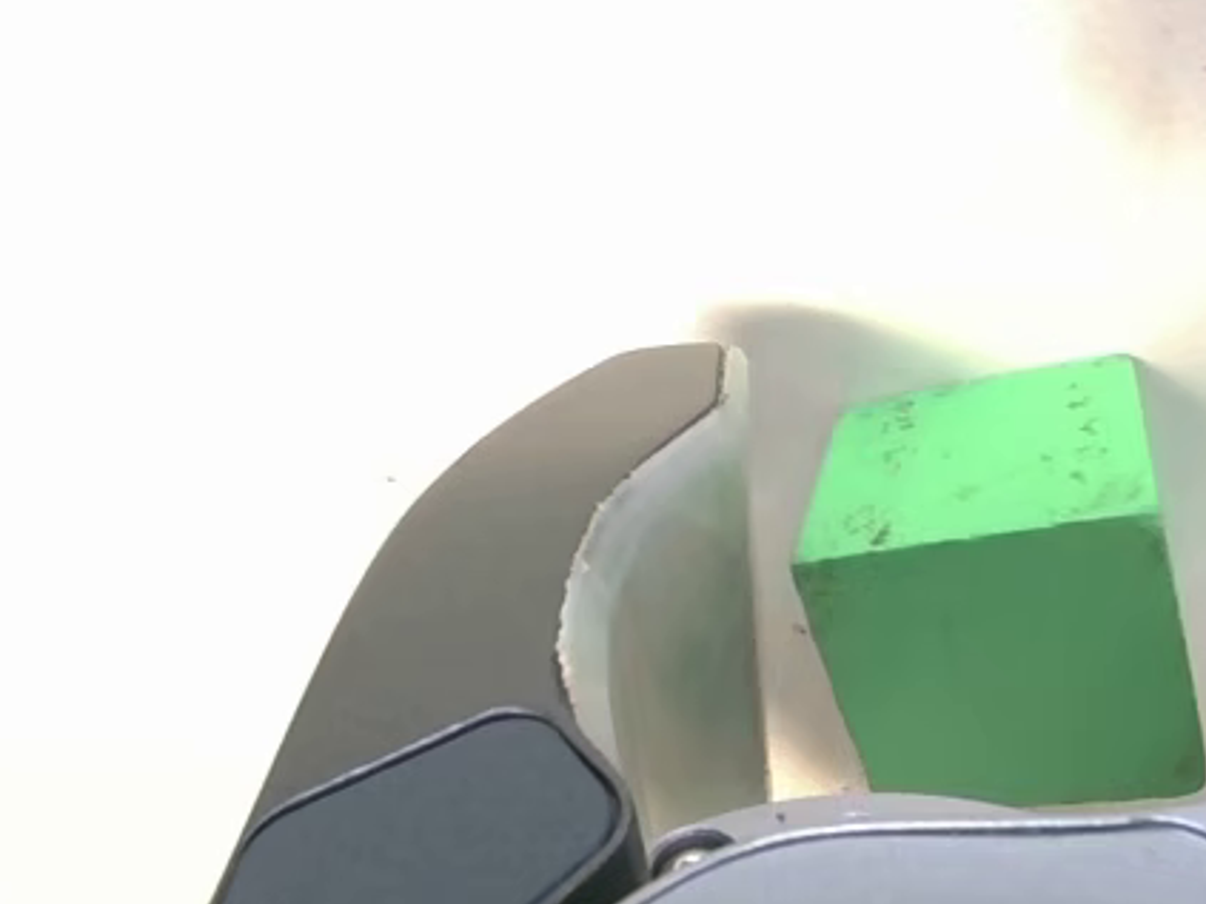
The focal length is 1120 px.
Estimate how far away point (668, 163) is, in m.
0.147
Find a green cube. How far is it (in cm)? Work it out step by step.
Position in the image: (1007, 588)
Opposite edges: (812, 632), (1169, 570)
Span in the image = √((1169 - 812)² + (632 - 570)²) = 362 px
Physical span ≈ 3.8 cm
Distance from the camera = focal length × physical span / span in the image = 1120 × 3.8 / 362 = 11.8 cm
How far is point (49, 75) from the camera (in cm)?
16.4
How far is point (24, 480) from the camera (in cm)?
20.8
